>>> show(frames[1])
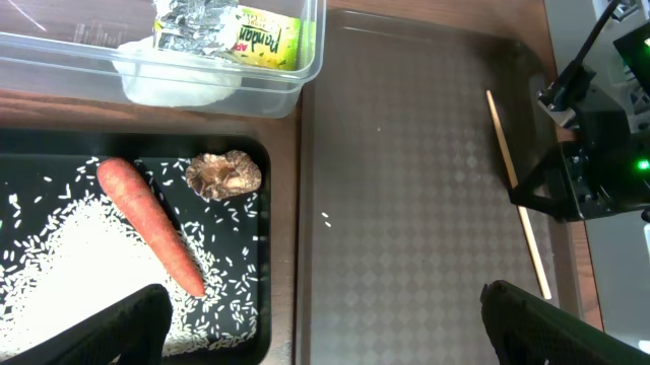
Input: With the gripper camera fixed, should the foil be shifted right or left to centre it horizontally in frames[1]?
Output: right
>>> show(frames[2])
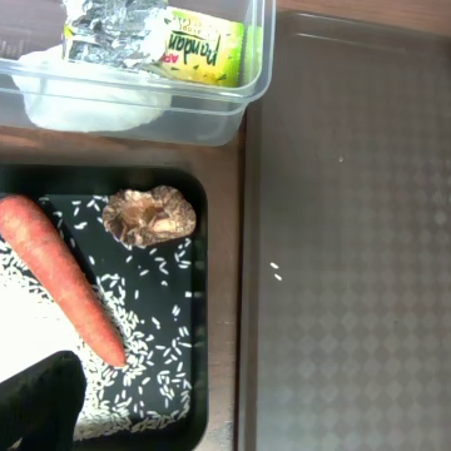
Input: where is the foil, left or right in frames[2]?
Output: left
